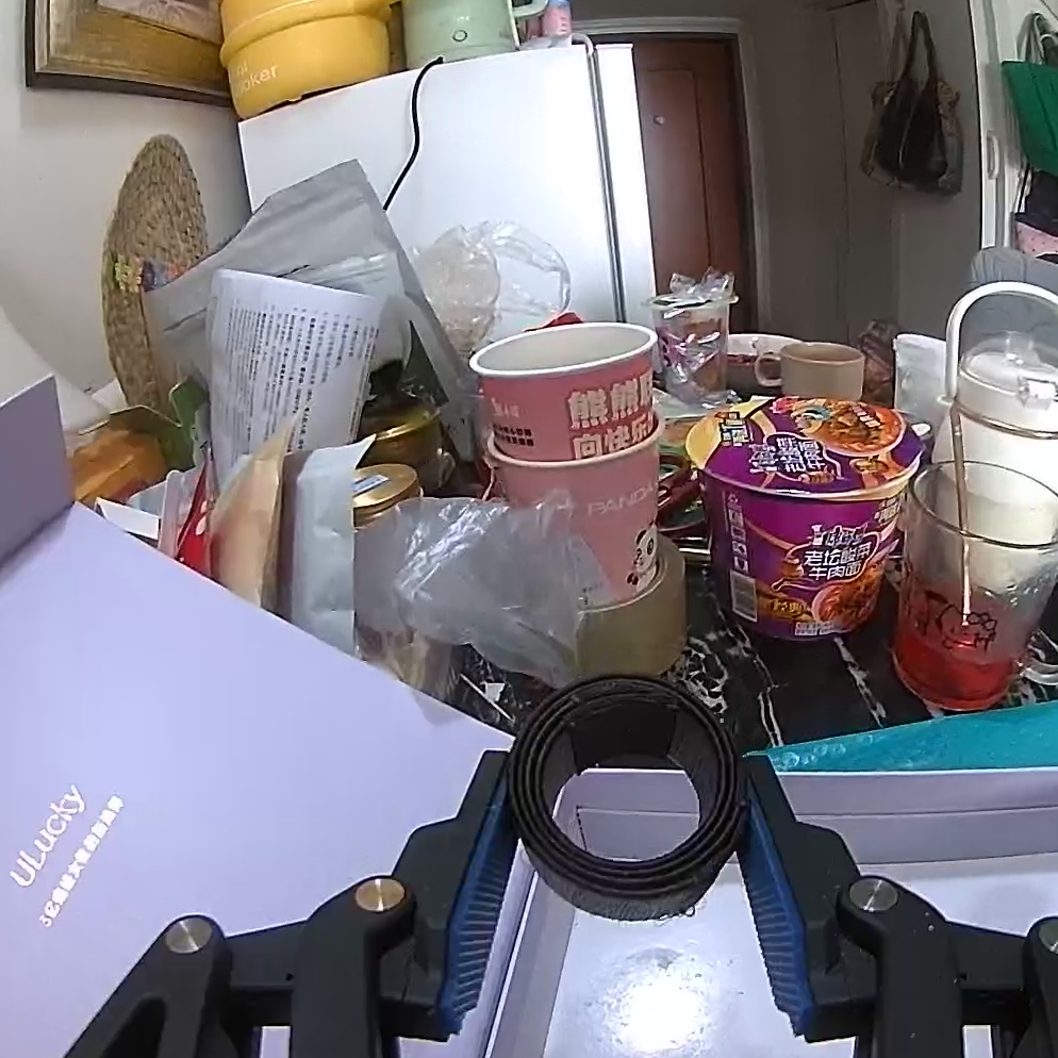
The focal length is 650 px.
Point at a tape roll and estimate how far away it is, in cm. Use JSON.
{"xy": [595, 723], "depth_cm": 11.6}
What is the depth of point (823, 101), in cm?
220.3
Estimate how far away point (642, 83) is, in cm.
275.4
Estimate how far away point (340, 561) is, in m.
0.242
